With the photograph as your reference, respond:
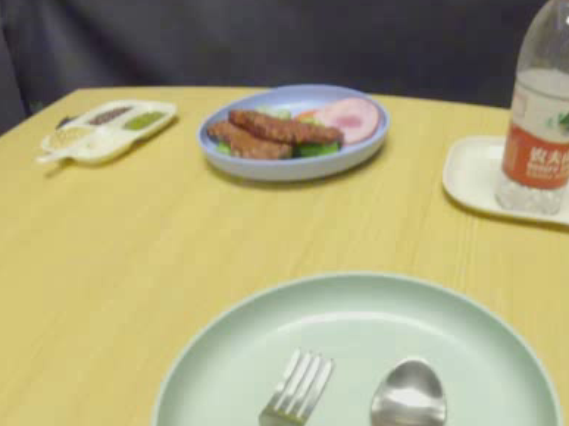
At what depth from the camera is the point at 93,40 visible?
841mm

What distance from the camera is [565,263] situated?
1.027 ft

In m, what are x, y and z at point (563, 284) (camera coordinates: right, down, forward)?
(0.199, 0.059, 0.296)

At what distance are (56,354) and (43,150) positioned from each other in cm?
38.3

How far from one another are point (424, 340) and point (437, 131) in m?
0.34

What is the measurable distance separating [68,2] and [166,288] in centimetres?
81.2

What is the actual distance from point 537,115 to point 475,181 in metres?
0.12

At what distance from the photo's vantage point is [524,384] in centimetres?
21.2

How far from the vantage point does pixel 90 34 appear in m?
0.83

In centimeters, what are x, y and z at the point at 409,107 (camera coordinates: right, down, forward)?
(15.8, -15.9, 58.9)

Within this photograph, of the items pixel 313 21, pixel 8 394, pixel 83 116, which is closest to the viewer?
pixel 8 394

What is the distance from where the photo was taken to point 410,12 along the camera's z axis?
0.64m

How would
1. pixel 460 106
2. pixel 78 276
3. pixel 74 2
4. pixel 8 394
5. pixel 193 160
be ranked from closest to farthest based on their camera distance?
pixel 8 394
pixel 78 276
pixel 193 160
pixel 460 106
pixel 74 2

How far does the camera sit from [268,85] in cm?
79.0

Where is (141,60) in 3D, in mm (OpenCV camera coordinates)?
(-284, -329, 835)

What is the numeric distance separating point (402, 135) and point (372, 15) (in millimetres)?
286

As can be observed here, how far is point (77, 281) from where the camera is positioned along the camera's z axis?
361mm

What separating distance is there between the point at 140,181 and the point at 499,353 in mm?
394

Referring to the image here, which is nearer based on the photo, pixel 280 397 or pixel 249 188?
pixel 280 397

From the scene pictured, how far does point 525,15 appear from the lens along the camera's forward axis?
57.4 cm

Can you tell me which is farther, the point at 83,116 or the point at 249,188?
the point at 83,116

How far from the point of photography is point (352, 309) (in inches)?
11.38
